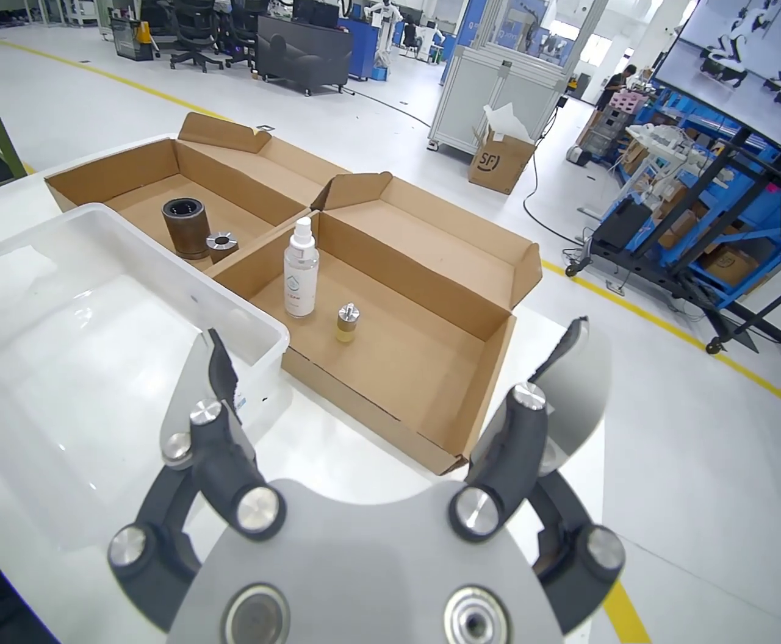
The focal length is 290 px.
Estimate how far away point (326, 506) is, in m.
0.058
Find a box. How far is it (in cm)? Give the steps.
Pixel: (497, 166)
Endpoints: (475, 153), (522, 170)
Size in pixels = sqrt((522 - 475)^2 + (170 - 153)^2) = 50 px
Physical size ≈ 37.8 cm
Distance = focal length * physical size / size in pixels = 290 * 37.8 / 50 = 219.2 cm
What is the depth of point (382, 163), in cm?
214.8
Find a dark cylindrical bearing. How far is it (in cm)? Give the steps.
Pixel: (185, 215)
Endpoints: (179, 198), (199, 258)
Size in pixels = sqrt((199 - 179)^2 + (258 - 198)^2) = 63 px
Physical size ≈ 8.4 cm
Distance = focal length * physical size / size in pixels = 290 * 8.4 / 63 = 38.7 cm
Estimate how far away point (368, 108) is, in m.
3.020
